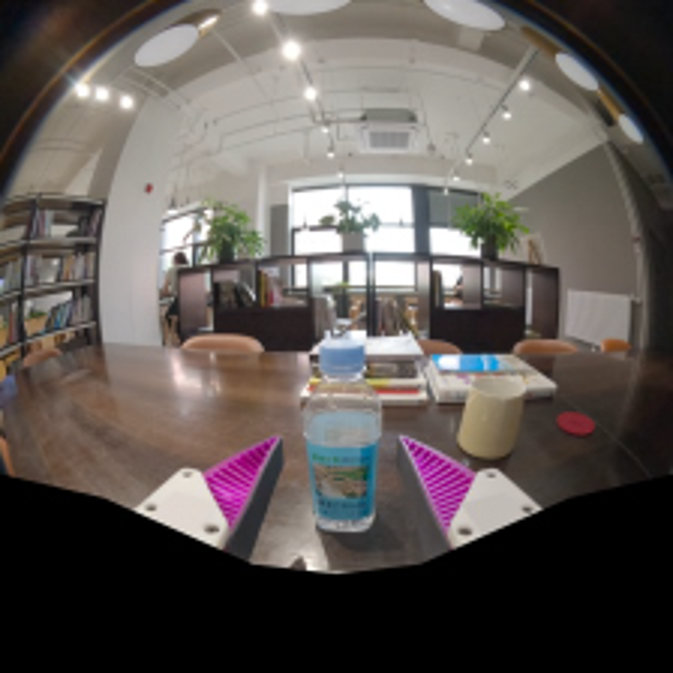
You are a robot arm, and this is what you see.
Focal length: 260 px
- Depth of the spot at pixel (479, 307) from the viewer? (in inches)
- 58.4 in
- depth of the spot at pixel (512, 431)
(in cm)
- 25.8 cm
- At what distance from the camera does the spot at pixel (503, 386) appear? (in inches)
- 12.1 in
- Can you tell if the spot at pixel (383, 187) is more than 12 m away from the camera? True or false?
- false
